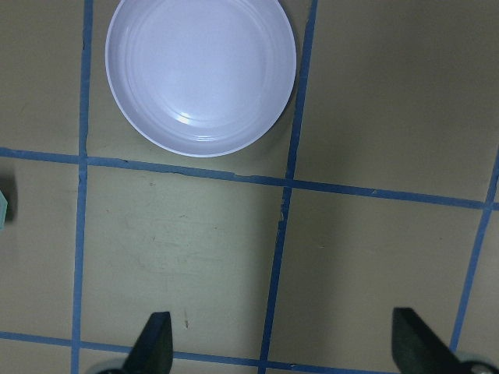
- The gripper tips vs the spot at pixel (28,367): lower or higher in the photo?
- In the photo, the gripper tips appear higher than the spot at pixel (28,367).
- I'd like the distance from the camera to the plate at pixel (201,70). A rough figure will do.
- I'd estimate 40 centimetres.
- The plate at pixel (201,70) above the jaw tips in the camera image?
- Yes.
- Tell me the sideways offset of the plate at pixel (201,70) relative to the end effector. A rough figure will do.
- Maybe 7 centimetres left.
